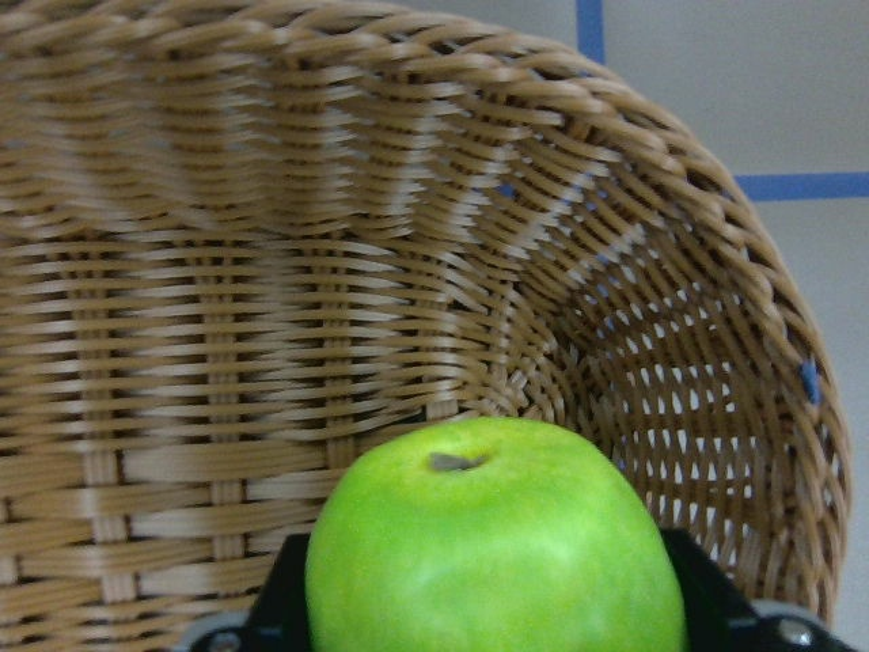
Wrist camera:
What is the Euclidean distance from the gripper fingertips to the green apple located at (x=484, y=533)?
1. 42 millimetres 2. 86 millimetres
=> 1
